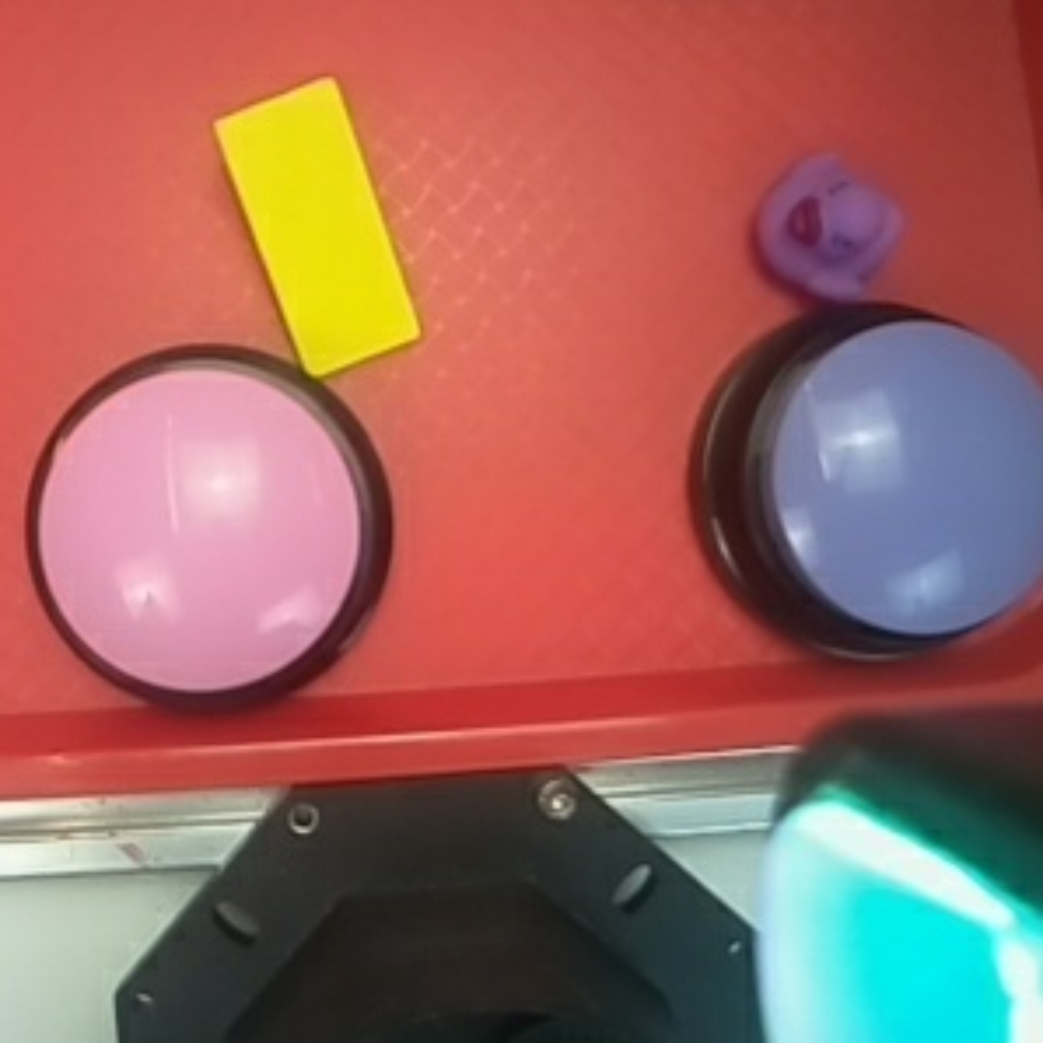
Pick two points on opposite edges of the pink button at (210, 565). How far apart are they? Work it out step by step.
Real size: about 8.1 cm
Edge pixels: (210, 348), (210, 705)
Size in the image = 705 - 348 = 357 px
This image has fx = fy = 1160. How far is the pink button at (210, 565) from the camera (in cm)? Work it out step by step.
Depth = focal length * real size / size in the image = 1160 * 8.1 / 357 = 26.3 cm
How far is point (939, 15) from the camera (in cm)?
30.3
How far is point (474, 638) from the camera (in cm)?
28.9
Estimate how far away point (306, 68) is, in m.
0.300
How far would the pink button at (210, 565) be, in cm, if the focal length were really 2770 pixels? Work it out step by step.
Depth = focal length * real size / size in the image = 2770 * 8.1 / 357 = 62.8 cm
